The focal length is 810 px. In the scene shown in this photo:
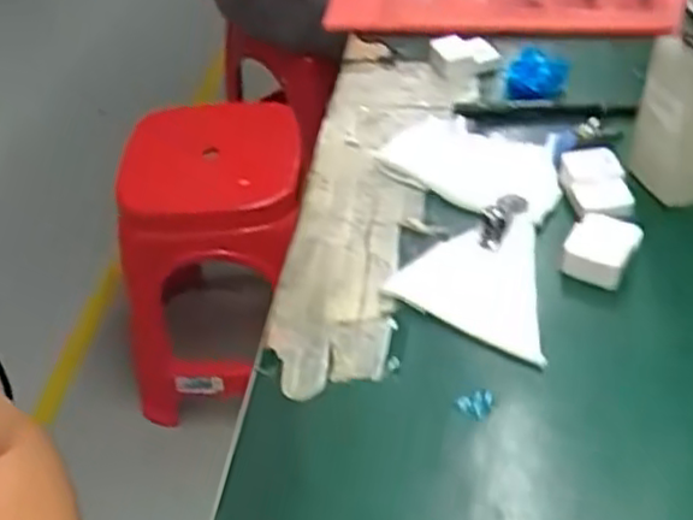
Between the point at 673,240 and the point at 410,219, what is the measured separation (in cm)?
16.5

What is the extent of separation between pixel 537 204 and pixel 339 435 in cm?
21.6

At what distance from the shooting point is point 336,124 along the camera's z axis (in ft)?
2.08

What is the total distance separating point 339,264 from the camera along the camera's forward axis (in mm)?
531

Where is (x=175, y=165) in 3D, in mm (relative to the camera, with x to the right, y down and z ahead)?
(-246, -136, 1163)

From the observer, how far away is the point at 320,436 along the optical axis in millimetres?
433

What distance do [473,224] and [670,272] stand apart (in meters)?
0.12

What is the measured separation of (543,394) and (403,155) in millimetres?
220

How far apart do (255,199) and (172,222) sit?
12.9 centimetres

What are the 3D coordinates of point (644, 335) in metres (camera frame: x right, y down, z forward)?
(0.169, 0.043, 0.465)

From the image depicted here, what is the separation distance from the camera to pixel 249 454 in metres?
0.42

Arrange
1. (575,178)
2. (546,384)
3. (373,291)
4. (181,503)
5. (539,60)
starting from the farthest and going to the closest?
(181,503) > (539,60) > (575,178) > (373,291) > (546,384)

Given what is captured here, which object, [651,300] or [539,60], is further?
[539,60]

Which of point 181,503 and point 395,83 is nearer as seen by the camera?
point 395,83

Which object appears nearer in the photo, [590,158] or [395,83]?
[590,158]

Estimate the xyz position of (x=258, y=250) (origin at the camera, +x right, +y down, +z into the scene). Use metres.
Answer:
(-0.119, -0.012, 1.092)

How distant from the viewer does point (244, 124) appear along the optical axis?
3.719ft

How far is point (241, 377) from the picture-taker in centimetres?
118.1

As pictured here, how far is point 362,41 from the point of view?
2.439ft

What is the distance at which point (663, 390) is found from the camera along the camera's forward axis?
43.3 centimetres

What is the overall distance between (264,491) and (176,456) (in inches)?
39.30

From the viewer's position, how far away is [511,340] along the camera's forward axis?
470mm

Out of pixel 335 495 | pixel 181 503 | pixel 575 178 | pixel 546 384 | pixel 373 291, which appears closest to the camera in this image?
pixel 335 495
